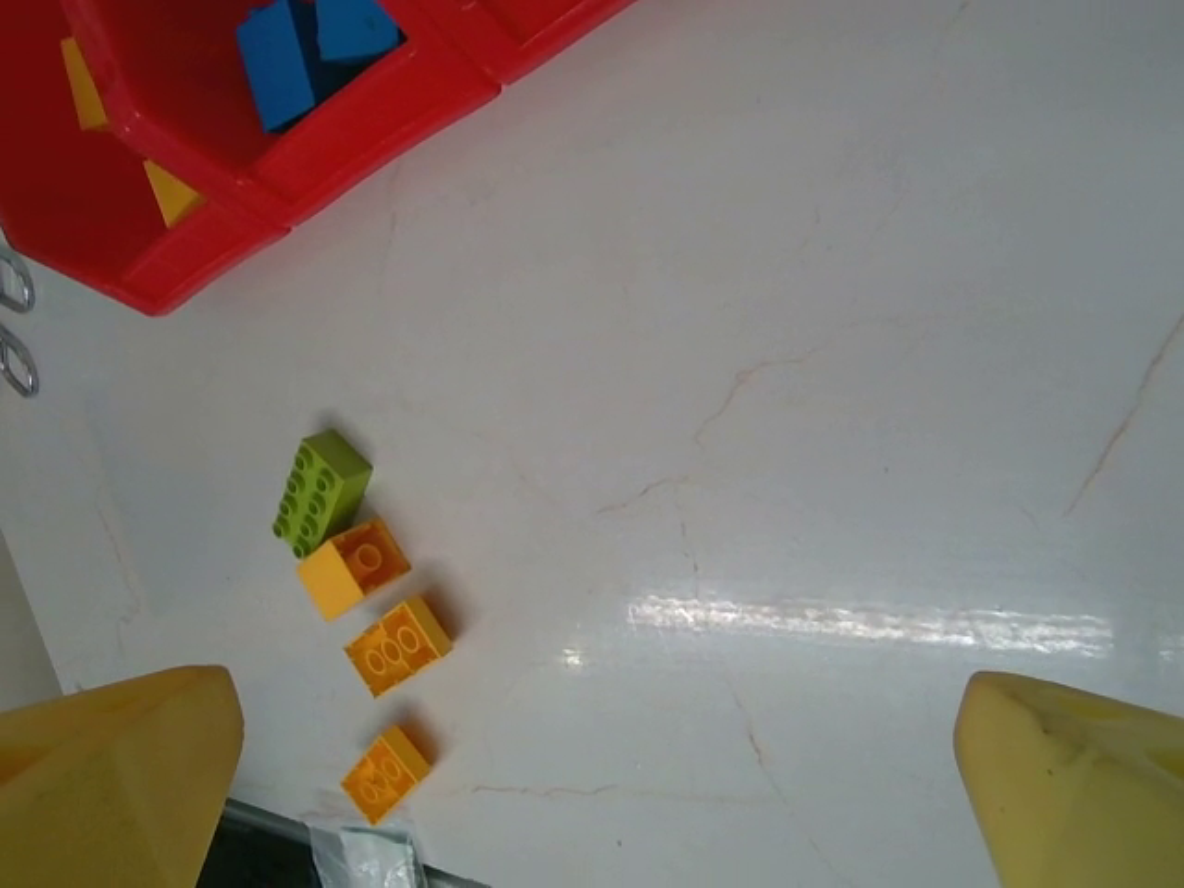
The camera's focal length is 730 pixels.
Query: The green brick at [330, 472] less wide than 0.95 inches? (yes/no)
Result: no
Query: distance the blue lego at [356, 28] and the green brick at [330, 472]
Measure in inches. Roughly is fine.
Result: 7 inches
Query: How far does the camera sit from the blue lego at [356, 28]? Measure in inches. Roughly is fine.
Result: 10 inches
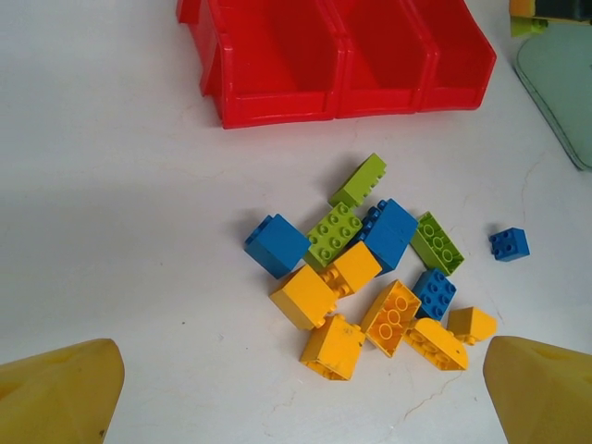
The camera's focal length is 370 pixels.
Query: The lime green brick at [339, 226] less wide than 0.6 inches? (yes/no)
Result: no
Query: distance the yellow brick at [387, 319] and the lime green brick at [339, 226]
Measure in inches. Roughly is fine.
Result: 4 inches
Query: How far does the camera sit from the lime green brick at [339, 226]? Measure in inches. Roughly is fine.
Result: 13 inches
